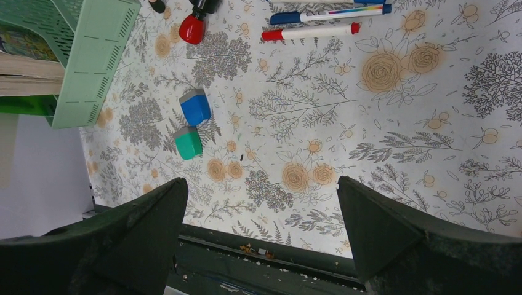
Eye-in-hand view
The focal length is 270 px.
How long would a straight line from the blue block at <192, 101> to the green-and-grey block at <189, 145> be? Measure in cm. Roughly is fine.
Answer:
8 cm
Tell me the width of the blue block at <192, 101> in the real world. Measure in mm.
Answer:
44 mm
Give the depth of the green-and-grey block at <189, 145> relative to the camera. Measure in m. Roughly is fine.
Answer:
0.45 m
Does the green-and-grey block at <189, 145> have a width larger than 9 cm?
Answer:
No
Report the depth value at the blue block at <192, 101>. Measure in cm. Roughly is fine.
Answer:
42 cm
